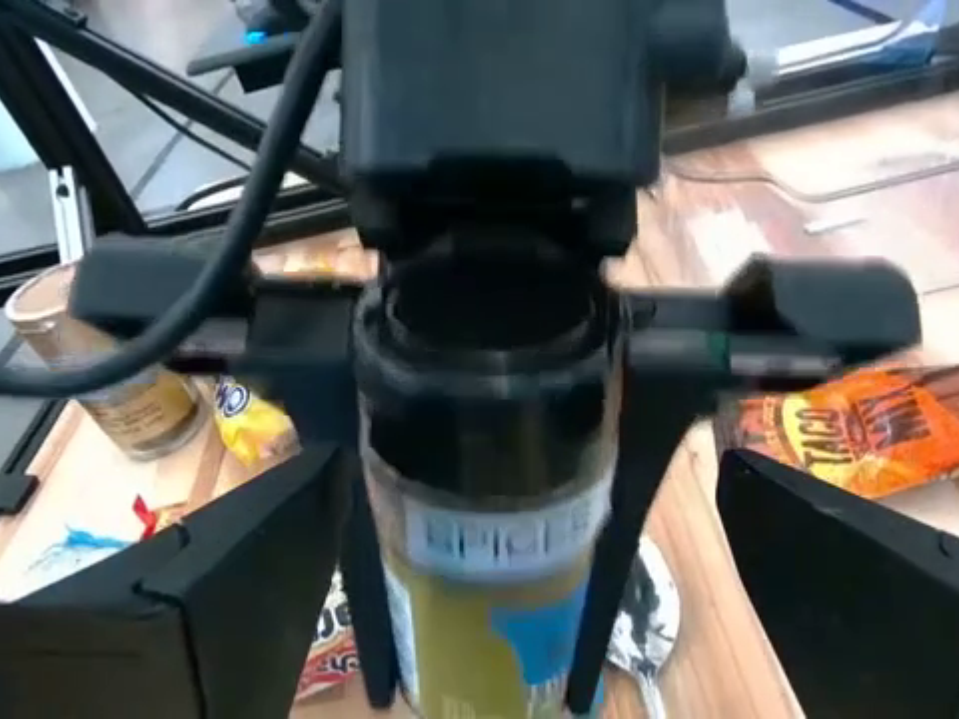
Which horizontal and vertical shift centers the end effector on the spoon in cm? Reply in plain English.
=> Go 5.3 cm right and 12.2 cm down.
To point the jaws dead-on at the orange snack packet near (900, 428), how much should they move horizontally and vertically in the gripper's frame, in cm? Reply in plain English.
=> You'd move 17.3 cm right and 6.9 cm down.
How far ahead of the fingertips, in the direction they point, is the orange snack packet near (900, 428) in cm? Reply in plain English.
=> About 15.6 cm along the axis.
